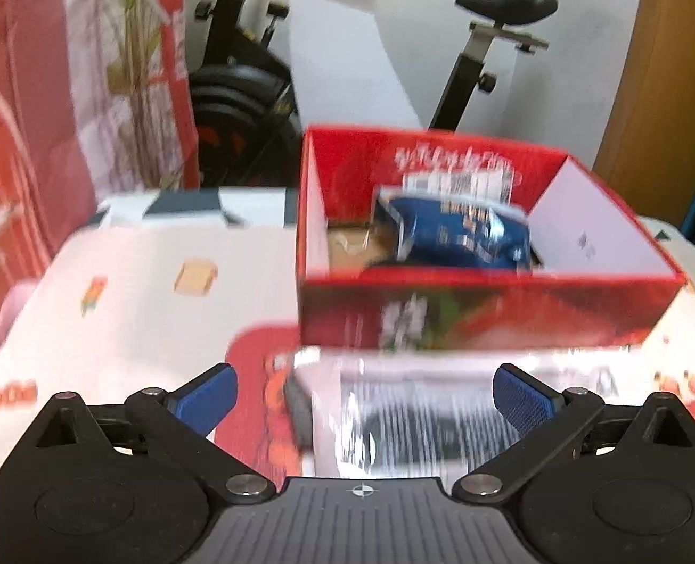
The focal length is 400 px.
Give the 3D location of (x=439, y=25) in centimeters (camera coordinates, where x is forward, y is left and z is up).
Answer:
(97.3, -26.2, 75.5)

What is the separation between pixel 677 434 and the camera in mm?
61

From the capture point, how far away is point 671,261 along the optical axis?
252 millimetres

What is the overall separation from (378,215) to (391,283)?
211 mm

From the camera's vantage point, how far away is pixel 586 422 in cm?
7.2

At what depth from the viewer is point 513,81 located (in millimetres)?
1077

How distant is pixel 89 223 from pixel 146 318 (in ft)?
0.730

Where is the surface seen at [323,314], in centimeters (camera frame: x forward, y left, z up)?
(22.7, 1.4, -1.8)

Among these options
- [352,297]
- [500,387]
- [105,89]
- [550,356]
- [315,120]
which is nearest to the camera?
[500,387]

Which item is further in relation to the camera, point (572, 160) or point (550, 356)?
point (572, 160)

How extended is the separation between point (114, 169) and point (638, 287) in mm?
657

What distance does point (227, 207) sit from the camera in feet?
1.616

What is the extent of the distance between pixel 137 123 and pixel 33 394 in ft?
1.536

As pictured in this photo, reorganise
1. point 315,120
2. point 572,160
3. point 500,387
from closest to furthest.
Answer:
point 500,387
point 572,160
point 315,120

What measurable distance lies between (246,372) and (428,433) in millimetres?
158

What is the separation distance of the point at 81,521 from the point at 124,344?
0.316 meters

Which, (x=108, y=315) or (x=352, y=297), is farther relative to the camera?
(x=108, y=315)

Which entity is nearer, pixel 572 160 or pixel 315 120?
pixel 572 160

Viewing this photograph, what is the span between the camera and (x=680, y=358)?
329 millimetres

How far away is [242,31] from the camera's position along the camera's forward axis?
2.462 ft

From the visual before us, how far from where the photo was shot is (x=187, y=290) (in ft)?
1.225

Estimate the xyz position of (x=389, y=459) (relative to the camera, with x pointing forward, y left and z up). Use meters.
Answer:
(0.208, -0.023, -0.100)

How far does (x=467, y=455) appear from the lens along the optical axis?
212mm
